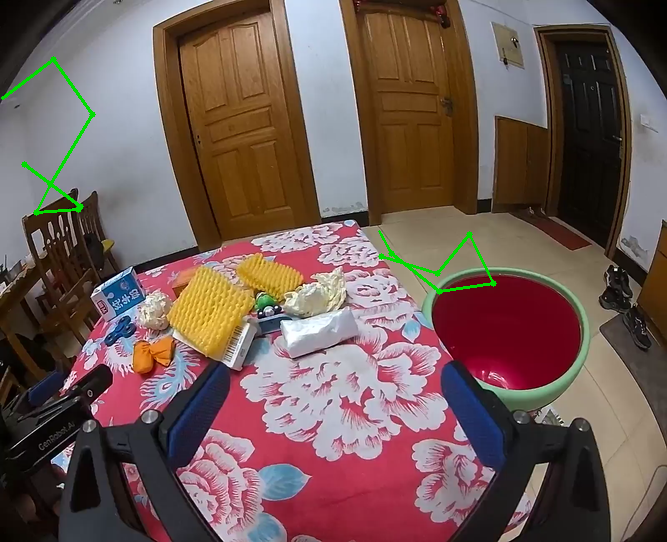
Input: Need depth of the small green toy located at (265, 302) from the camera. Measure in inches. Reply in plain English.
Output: About 12.1 in from the camera.
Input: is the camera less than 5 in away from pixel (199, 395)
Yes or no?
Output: Yes
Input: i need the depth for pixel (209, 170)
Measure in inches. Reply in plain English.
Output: 67.9 in from the camera.
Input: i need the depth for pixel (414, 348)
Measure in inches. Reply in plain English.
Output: Looks like 9.2 in.
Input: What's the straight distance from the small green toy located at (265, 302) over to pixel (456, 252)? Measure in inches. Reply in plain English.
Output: Estimated: 56.7 in.
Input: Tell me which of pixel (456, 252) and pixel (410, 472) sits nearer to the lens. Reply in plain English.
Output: Pixel (410, 472) is closest.
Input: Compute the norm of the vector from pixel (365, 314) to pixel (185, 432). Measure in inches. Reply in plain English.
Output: Somewhere around 9.3 in.
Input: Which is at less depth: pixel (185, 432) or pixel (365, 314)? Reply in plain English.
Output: Pixel (185, 432) is closest.
